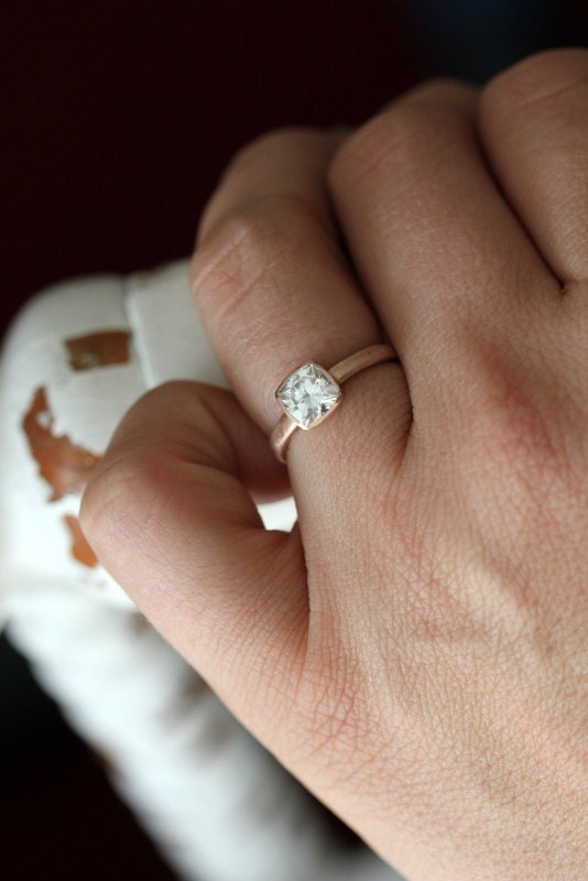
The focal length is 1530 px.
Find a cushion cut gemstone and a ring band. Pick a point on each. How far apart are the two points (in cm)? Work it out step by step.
Cushion cut gemstone: at (308, 395), depth: about 19.1 cm
Ring band: at (318, 393), depth: about 19.1 cm
Gap in the image plane: about 0.1 cm
Depth gap = 19.1 - 19.1 = 0.0 cm
Total distance = sqrt(gap in the image plane^2 + depth gap^2) = sqrt(0.1^2 + 0.0^2) = 0.1 cm
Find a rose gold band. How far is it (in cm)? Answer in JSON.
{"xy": [339, 378], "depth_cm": 19.2}
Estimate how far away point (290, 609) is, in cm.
19.2
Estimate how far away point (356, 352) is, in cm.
19.4
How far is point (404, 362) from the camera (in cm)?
19.5
